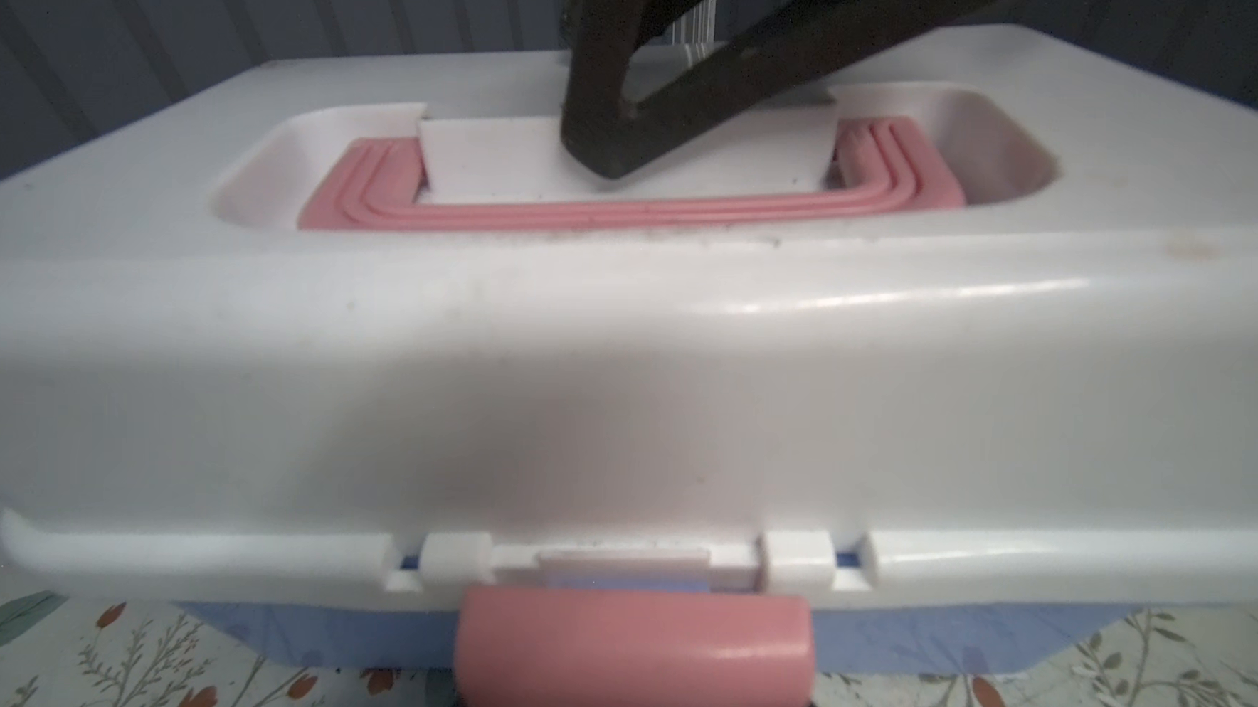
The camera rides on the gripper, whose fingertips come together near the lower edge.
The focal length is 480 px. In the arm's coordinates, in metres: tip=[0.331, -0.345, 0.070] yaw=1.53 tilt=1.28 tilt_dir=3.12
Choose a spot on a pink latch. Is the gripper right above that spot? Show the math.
Pink latch: pixel (578, 666)
Where the gripper would land: (624, 687)
Offset right in the picture ≈ -0.005 m
Offset up in the picture ≈ -0.008 m, after correcting for the viewing angle (in raw pixels, the point is above the landing spot)
Picture right, in the arm's axes = (cos(yaw), sin(yaw)) = (cos(1.53), sin(1.53)) = (0.041, 0.999)
Picture up, in the arm's axes = (-sin(yaw), cos(yaw)) = (-0.999, 0.041)
Move = offset right × picture right + offset up × picture up = -0.005 × (0.041, 0.999) + (-0.008) × (-0.999, 0.041) = (0.008, -0.005) m
New position = tip + move = (0.331, -0.345) + (0.008, -0.005) = (0.339, -0.350) m
Length of the move = √(0.008² + (-0.005)²) = 0.009 m
Lined up (within 0.02 m)? 0.009 < 0.02, so yes
